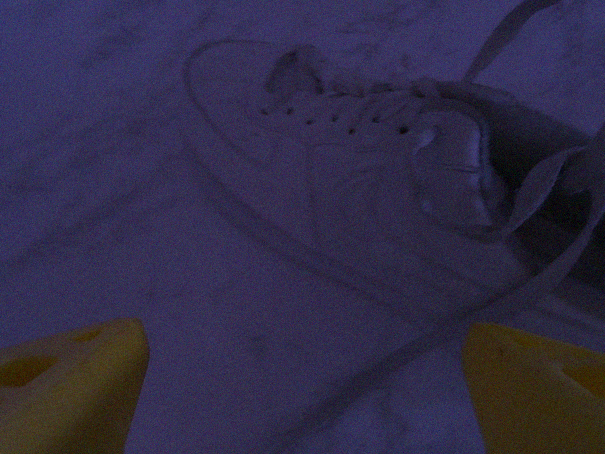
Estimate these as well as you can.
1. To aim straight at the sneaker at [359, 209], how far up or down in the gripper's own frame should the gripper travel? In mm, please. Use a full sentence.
In the tool frame, the sneaker at [359, 209]'s up/down displacement from the approach line is 3 mm up.
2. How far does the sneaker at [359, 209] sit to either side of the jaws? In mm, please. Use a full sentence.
To line the gripper up with the sneaker at [359, 209], it needs to move 22 mm to the right.
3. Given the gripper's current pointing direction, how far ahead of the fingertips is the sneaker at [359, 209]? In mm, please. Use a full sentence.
The sneaker at [359, 209] lies ahead of the gripper tips, along the gripper axis, by 68 mm.
